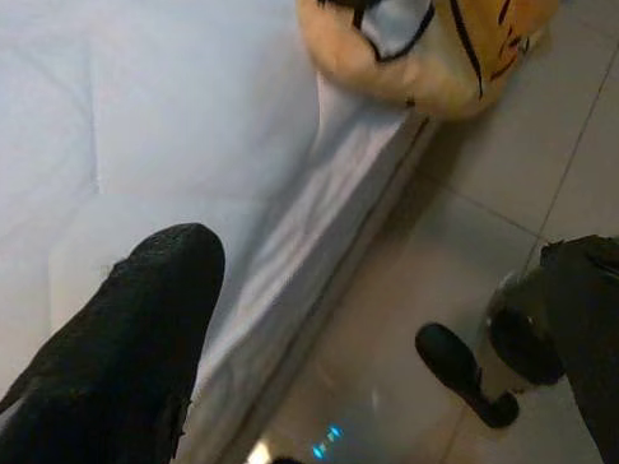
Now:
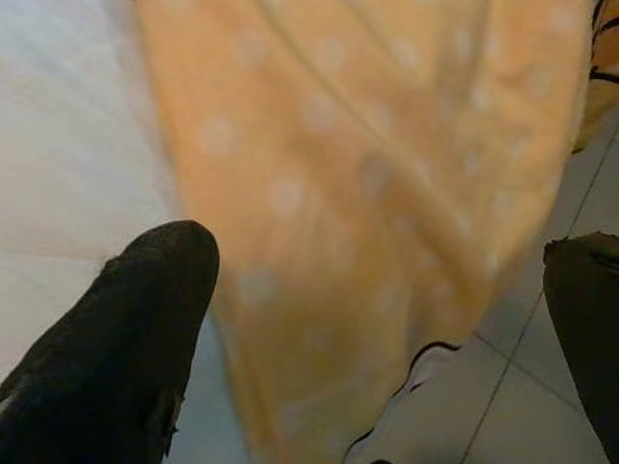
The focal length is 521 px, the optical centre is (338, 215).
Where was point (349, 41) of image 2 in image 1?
out of view
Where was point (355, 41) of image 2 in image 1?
out of view
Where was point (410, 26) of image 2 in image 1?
out of view
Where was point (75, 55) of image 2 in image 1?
out of view
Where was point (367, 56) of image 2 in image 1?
out of view
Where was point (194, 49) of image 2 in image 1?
out of view
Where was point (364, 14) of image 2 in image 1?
out of view
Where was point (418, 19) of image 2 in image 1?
out of view
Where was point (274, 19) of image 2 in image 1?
out of view
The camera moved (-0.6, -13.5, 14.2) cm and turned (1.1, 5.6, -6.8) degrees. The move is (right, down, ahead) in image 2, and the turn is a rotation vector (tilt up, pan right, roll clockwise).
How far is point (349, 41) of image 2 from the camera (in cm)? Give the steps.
In image 1: out of view, so can't triangulate
Depth by eye ≈ 15.6 cm
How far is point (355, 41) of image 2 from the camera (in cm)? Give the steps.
In image 1: out of view, so can't triangulate
Depth by eye ≈ 15.7 cm
